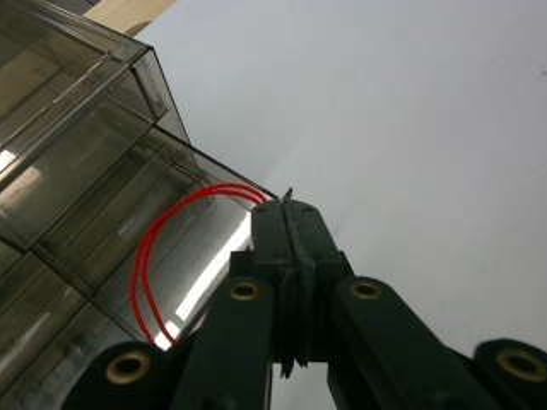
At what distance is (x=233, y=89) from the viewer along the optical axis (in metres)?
0.271

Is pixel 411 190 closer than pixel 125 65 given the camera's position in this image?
No

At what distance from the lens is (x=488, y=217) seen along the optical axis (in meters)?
0.210

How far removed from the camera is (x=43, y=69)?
0.569 feet

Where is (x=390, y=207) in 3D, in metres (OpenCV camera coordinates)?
(0.067, 0.001, 0.217)

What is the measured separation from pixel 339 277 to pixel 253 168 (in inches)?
6.33

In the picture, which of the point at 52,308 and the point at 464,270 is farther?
the point at 464,270

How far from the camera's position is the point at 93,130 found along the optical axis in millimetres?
135

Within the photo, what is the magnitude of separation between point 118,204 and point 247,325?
0.125 metres

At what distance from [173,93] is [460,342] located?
240 mm

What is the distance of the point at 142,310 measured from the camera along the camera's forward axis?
0.194 metres

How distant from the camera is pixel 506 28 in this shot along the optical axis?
0.931 feet

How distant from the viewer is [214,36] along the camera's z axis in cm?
30.3

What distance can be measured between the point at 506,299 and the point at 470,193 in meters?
0.061

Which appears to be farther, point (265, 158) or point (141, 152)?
point (265, 158)

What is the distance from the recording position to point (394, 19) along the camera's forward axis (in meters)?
0.297

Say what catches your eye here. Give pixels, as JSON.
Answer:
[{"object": "clear drawer box", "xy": [16, 188]}]

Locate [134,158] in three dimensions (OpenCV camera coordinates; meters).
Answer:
(-0.062, -0.021, 0.162)
